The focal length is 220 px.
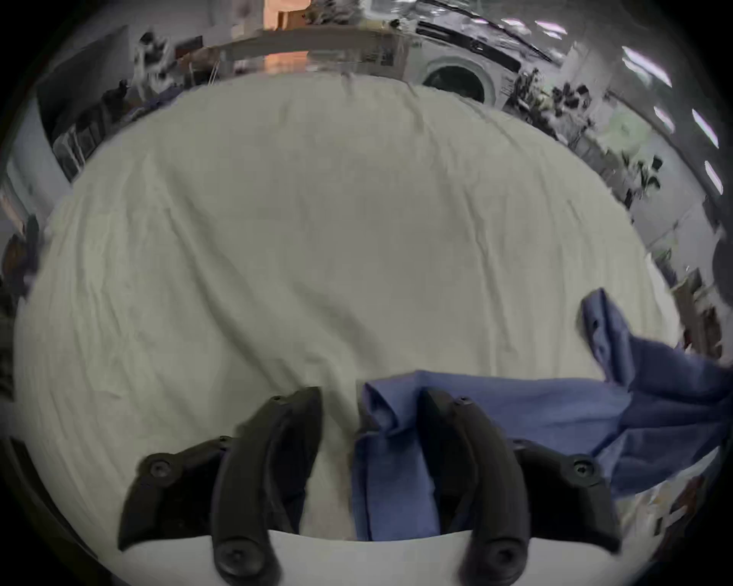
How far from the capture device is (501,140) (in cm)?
24.0

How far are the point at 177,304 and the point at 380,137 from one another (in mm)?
223

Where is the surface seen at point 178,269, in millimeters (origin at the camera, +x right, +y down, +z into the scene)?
(-120, -16, 104)

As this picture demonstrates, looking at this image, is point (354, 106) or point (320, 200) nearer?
point (320, 200)

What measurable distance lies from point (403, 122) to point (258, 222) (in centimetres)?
21.4

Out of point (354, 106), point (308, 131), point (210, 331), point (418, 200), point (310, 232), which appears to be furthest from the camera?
point (354, 106)

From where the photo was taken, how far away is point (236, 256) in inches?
4.47

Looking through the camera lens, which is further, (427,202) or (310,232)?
(427,202)

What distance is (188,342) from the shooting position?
0.301 ft

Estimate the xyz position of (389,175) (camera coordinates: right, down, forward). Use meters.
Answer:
(0.018, -0.095, 0.157)

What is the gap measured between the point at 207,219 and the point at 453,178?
202 millimetres

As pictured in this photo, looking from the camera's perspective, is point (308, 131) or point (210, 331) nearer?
point (210, 331)

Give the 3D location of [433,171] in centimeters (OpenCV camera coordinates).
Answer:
(5.9, -10.9, 16.8)

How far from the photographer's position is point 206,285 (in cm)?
10.4

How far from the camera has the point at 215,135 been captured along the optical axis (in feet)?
0.546

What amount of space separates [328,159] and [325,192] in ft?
0.147

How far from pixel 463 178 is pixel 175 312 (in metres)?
0.246

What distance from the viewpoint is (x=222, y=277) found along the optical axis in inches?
4.22

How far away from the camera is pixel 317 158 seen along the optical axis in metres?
0.157

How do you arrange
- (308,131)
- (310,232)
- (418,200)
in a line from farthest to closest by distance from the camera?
(308,131), (418,200), (310,232)

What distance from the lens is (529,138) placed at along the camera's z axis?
28.6 centimetres

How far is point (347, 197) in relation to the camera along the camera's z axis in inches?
5.58
